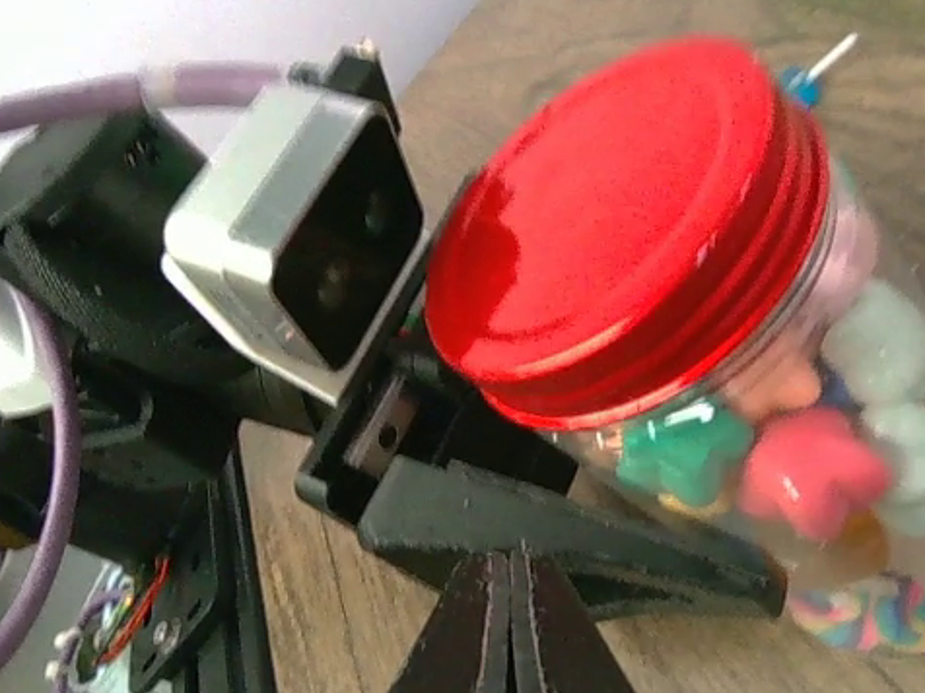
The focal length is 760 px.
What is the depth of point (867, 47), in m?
0.275
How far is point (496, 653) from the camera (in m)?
0.069
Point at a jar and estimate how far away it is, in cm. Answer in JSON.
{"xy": [665, 282], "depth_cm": 9.1}
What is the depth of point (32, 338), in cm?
23.6
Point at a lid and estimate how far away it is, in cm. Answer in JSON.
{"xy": [644, 220], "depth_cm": 10.0}
